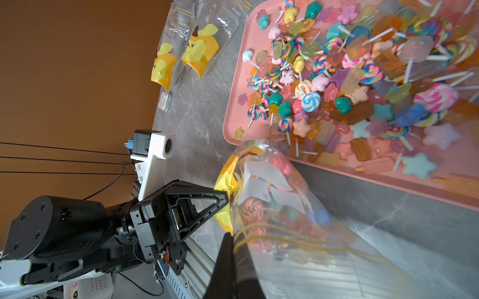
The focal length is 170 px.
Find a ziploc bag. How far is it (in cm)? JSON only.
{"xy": [222, 14], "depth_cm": 38.3}
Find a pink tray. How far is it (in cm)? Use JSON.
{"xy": [255, 36], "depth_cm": 34.4}
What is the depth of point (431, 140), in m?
0.161
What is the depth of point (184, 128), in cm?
48.5
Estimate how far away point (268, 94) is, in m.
0.297
